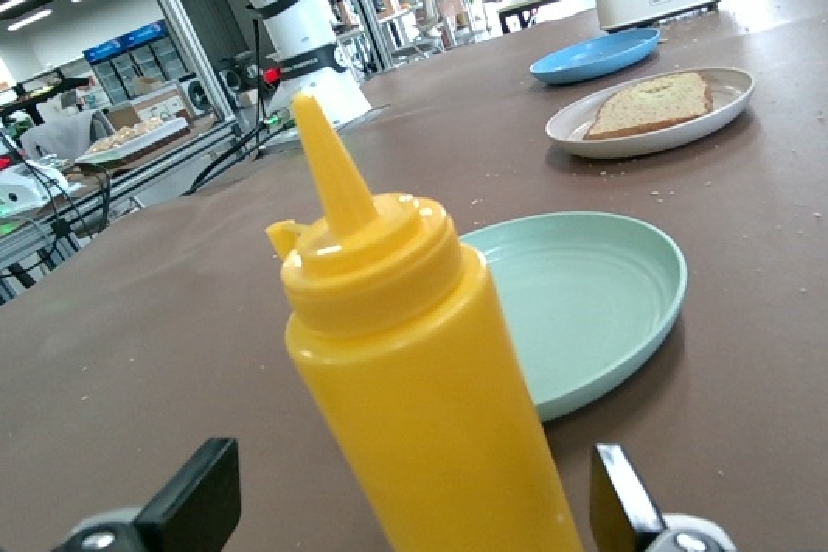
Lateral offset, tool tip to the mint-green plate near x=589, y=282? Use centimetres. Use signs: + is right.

9.0

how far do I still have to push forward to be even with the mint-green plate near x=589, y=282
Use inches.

7.8

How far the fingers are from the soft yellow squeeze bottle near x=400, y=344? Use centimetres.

6.5

